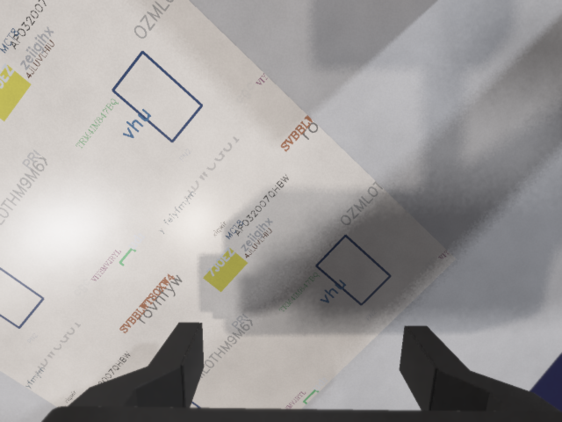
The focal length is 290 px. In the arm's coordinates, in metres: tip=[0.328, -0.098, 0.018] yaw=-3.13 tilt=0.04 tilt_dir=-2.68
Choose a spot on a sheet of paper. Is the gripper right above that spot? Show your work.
Sheet of paper: pixel (181, 212)
Where the gripper would land: (296, 308)
Gap right in the image ~ -0.059 m
Gap up in the image ~ 0.052 m
Image right, in the arm's axes = (cos(yaw), sin(yaw)) = (cos(-3.13), sin(-3.13)) = (-1.000, -0.012)
Image up, in the arm's axes = (-sin(yaw), cos(yaw)) = (0.012, -1.000)
Move = gap right * image right + gap up * image up = -0.059 * (-1.000, -0.012) + 0.052 * (0.012, -1.000) = (0.060, -0.051) m
New position = tip + move = (0.328, -0.098) + (0.060, -0.051) = (0.388, -0.149) m
Distance to move = sqrt(0.060**2 + (-0.051)**2) = 0.079 m
Lined up (within 0.02 m)? 0.079 >= 0.02, so no
